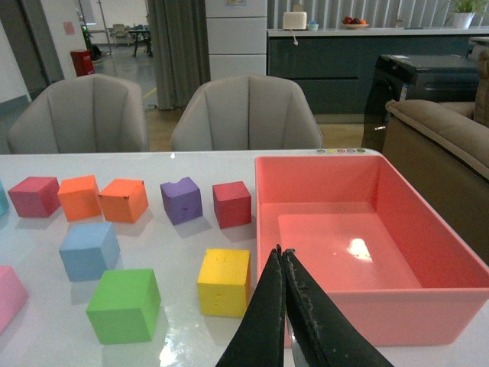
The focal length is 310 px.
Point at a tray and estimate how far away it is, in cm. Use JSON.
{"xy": [382, 313], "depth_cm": 31.7}
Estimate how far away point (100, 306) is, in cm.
33.9
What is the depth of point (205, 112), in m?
0.998
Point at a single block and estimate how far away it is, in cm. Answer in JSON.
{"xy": [224, 280], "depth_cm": 36.8}
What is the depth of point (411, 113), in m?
1.416
